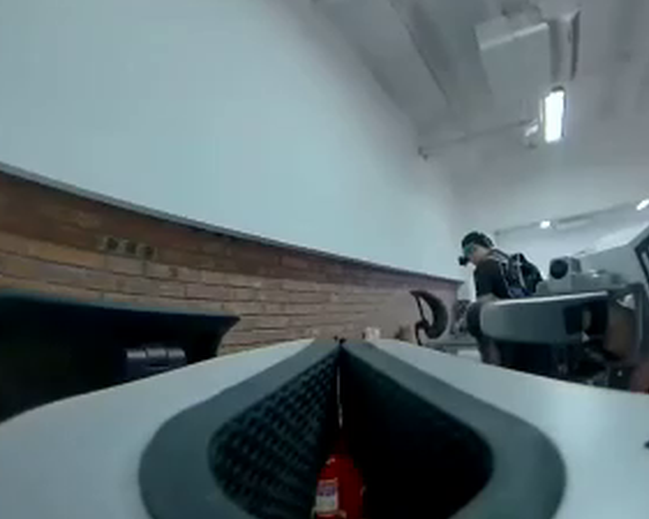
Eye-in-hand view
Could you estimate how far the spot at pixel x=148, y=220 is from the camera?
112.9 centimeters

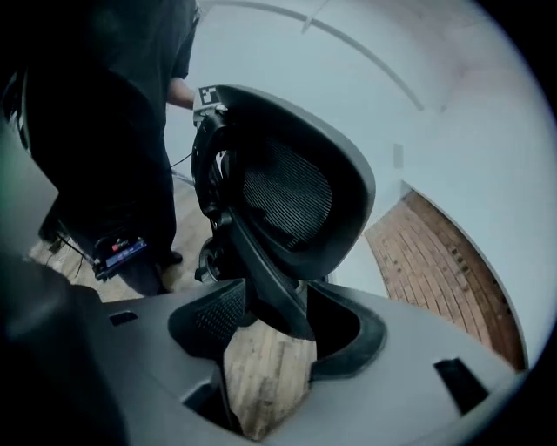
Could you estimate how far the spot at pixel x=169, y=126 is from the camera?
121.2 centimeters

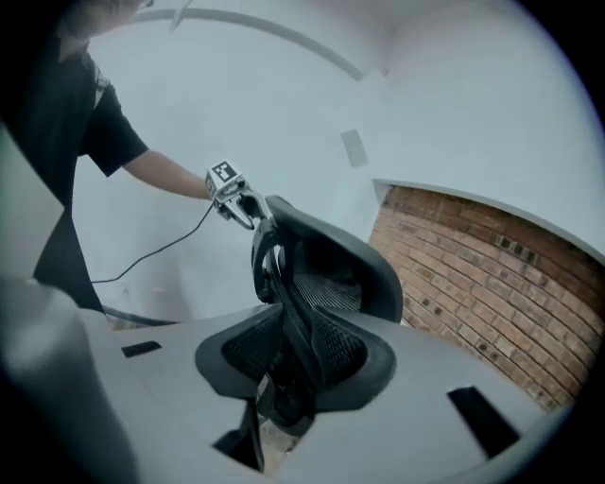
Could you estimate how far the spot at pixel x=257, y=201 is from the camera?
37.8 centimeters

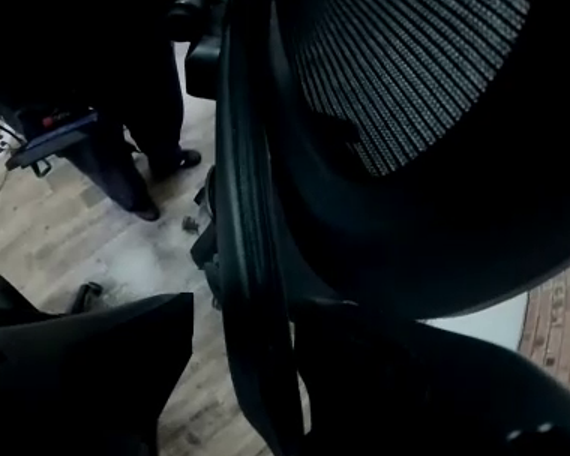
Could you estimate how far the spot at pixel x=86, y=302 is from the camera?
72.2 centimeters

